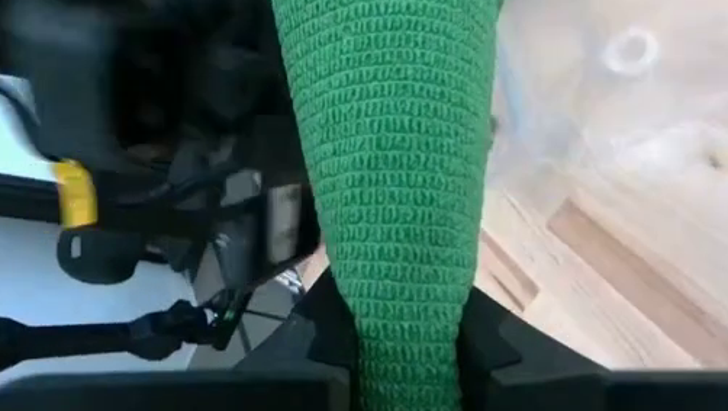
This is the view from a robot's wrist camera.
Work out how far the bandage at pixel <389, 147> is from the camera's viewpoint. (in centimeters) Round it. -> 8 centimeters
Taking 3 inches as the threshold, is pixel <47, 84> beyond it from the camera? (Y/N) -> Y
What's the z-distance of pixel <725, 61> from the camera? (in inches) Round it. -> 13 inches
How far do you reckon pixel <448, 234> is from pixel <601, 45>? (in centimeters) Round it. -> 40 centimeters
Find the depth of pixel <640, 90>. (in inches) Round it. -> 15 inches
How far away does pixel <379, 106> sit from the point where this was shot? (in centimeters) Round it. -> 8 centimeters
